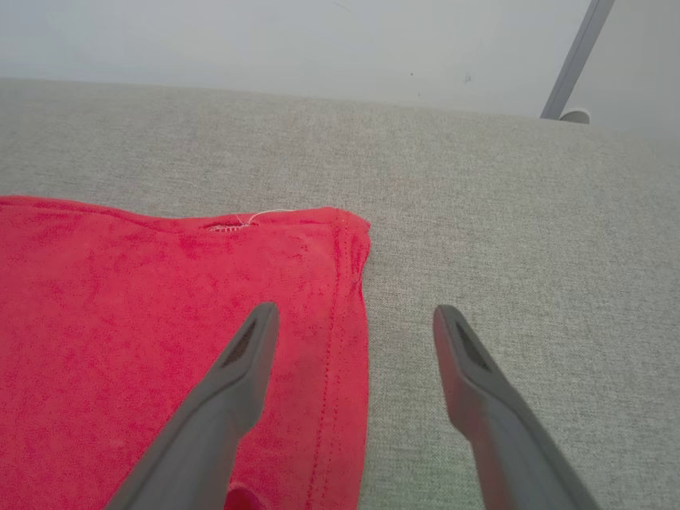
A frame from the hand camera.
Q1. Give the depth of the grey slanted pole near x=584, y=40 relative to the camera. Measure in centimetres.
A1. 44.2cm

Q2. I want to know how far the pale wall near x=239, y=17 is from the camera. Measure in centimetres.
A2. 41.1cm

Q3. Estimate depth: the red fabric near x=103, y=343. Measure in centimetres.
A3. 16.7cm

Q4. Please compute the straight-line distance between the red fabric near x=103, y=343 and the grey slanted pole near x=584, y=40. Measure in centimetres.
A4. 55.6cm

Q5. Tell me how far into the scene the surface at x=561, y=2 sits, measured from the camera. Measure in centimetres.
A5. 38.3cm

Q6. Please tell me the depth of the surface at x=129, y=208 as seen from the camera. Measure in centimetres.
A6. 21.8cm

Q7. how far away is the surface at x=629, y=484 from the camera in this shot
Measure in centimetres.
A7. 14.3cm

